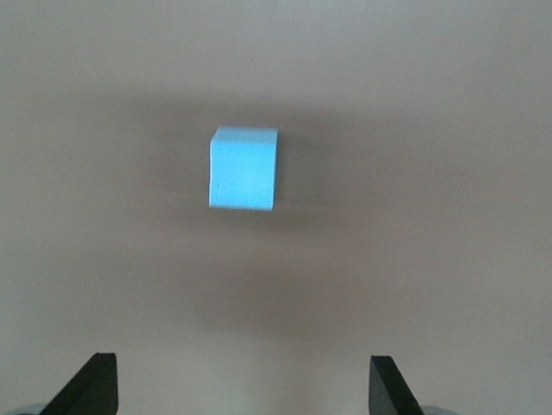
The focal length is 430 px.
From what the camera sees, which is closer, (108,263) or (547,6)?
(547,6)

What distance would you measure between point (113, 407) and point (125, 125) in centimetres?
33.1

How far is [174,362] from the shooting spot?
1.812 ft

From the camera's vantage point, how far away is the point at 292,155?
437 millimetres

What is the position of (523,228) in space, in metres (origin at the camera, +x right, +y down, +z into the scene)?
(0.267, 0.023, 0.463)

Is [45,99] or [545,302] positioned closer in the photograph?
[45,99]

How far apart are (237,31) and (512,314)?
44.4cm

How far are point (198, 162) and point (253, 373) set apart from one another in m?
0.290

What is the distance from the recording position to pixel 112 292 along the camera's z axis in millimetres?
510

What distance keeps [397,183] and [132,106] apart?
0.279m

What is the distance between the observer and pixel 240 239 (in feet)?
1.565

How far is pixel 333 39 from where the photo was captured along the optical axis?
0.390 m

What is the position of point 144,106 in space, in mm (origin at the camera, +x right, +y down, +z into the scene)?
(-130, -99, 418)

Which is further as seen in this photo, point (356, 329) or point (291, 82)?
point (356, 329)

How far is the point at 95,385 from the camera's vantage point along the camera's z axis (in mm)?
132

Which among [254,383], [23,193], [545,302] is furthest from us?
[254,383]

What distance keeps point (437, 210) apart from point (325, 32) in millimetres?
218

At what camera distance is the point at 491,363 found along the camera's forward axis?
54.0 centimetres

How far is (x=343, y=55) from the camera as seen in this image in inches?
15.56

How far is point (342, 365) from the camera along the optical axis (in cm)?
54.7

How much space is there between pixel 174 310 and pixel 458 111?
38.5 cm

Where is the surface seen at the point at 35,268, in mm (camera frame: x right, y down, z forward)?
(-282, 71, 499)

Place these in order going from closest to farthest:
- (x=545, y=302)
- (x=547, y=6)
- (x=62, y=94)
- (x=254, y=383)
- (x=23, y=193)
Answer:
1. (x=547, y=6)
2. (x=62, y=94)
3. (x=23, y=193)
4. (x=545, y=302)
5. (x=254, y=383)
